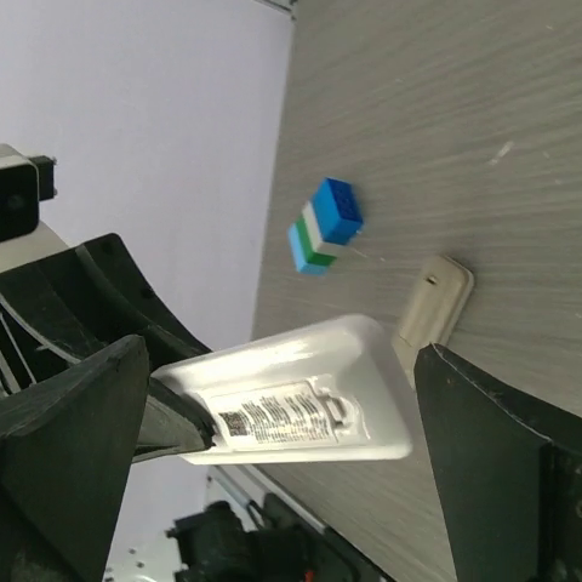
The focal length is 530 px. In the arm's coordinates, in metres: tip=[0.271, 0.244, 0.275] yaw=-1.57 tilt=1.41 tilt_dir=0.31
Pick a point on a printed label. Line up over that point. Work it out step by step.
Printed label: pixel (272, 417)
Spot straight below the gripper: (347, 360)
Offset right in the picture: about -0.040 m
Offset up in the picture: about -0.014 m
Picture right, in the arm's axes = (cos(yaw), sin(yaw)) = (cos(-1.57), sin(-1.57)) = (0.001, -1.000)
Picture up, in the arm's axes = (-sin(yaw), cos(yaw)) = (1.000, 0.001)
Move = offset right * picture right + offset up * picture up = -0.040 * (0.001, -1.000) + (-0.014) * (1.000, 0.001) = (-0.014, 0.040) m
Target = tip + move = (0.271, 0.244) + (-0.014, 0.040) = (0.257, 0.284) m
Distance to move = sqrt((-0.014)^2 + 0.040^2) = 0.042 m
Lined up already (within 0.02 m)? 0.042 >= 0.02, so no
